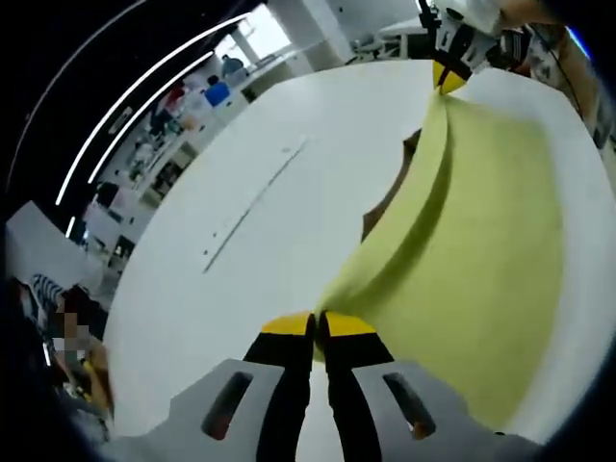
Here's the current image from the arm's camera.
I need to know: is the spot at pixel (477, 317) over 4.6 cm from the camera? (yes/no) yes
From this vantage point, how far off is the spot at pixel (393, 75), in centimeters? Close to 37.8 cm.
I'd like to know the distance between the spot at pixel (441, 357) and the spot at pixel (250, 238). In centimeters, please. Somewhere around 25.7 cm.
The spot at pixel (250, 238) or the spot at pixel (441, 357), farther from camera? The more distant is the spot at pixel (250, 238).
